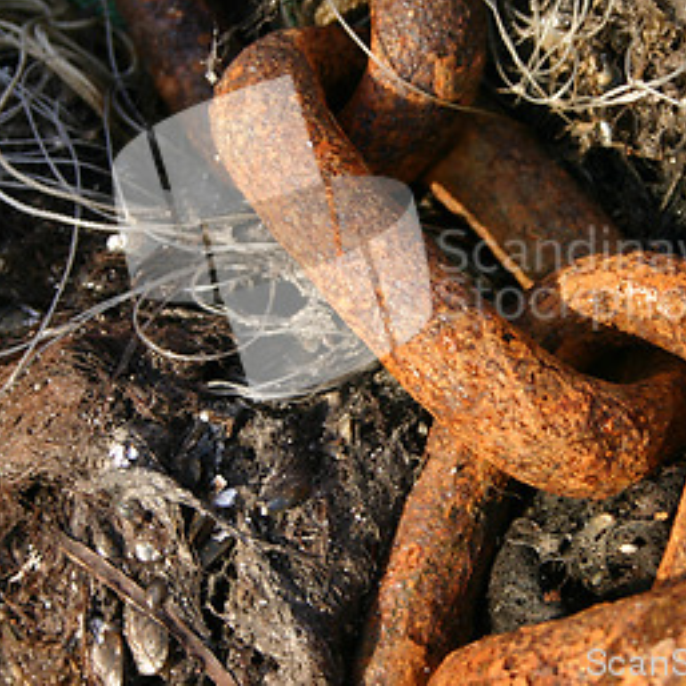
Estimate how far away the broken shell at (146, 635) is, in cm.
33.9
